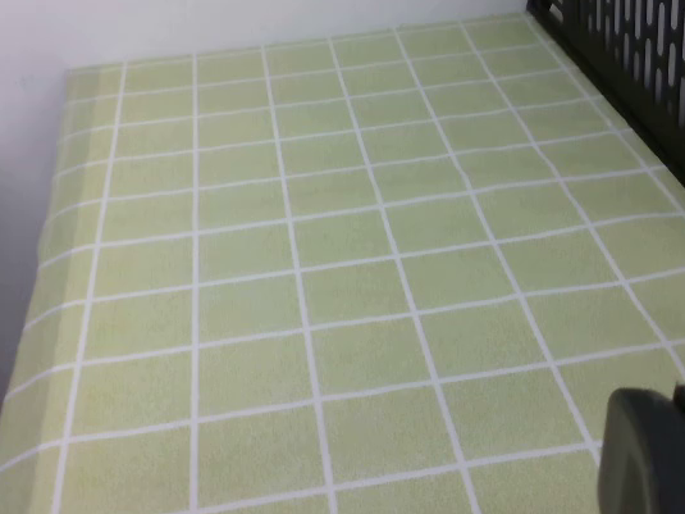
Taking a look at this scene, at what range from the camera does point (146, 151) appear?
47.0cm

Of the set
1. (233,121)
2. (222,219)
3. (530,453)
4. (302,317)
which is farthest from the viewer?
(233,121)

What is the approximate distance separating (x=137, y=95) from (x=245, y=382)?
0.905 feet

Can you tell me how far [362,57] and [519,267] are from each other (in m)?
0.25

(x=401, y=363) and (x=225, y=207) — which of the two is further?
(x=225, y=207)

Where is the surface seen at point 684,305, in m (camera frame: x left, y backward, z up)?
(-0.152, -0.344, -0.022)

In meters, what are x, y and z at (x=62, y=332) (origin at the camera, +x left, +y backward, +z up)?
(0.124, -0.353, -0.034)

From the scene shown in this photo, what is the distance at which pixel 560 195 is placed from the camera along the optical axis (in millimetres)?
414

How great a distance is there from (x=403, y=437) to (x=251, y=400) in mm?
64

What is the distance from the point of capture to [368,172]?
17.36 inches

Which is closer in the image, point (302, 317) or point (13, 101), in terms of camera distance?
point (302, 317)

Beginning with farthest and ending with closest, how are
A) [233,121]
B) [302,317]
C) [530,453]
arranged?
[233,121], [302,317], [530,453]

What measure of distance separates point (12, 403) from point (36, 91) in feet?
1.02

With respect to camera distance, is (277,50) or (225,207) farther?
(277,50)

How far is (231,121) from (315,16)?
5.26 inches

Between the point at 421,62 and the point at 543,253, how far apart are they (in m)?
0.22

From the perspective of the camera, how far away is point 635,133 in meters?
0.46

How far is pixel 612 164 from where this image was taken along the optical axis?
0.43 metres

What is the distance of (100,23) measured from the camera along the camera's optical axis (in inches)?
21.53

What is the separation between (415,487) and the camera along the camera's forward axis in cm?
27.9

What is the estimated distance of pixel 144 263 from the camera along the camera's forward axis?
38.7cm

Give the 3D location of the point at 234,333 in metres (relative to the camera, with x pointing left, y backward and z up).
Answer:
(0.047, -0.345, -0.034)

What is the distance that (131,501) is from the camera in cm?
28.2
